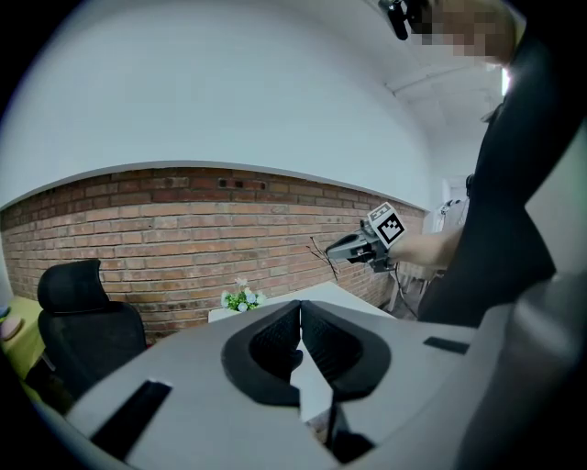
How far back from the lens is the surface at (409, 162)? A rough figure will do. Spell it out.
One thousand two hundred seventy-five millimetres.

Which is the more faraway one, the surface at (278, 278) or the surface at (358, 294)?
The surface at (358, 294).

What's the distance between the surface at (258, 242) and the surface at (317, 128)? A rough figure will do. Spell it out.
Six hundred eighty-four millimetres.

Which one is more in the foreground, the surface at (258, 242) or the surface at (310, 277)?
The surface at (258, 242).

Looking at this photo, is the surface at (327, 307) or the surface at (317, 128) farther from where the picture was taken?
The surface at (317, 128).

